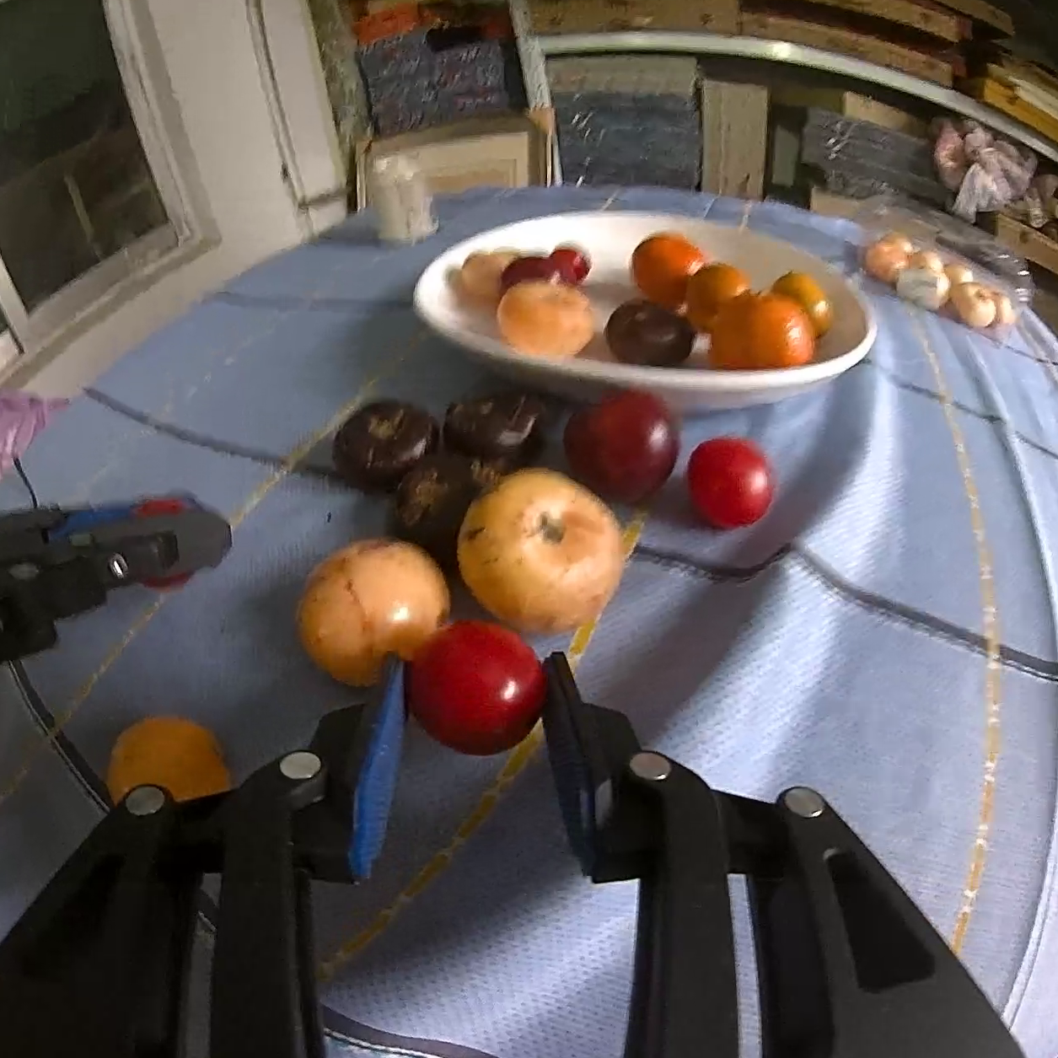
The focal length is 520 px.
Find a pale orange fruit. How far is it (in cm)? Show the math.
Position in the image: (373, 608)
Edges: (307, 653), (432, 560)
Apparent size = sqrt((432 - 307)^2 + (653 - 560)^2) = 156 px
Physical size ≈ 4.4 cm
Distance = focal length * physical size / apparent size = 520 * 4.4 / 156 = 14.7 cm
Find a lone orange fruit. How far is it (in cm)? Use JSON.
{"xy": [169, 759], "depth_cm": 11.7}
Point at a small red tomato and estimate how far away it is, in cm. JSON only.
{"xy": [730, 481], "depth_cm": 15.5}
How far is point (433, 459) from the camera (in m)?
0.186
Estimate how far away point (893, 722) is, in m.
0.109
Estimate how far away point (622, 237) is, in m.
0.329
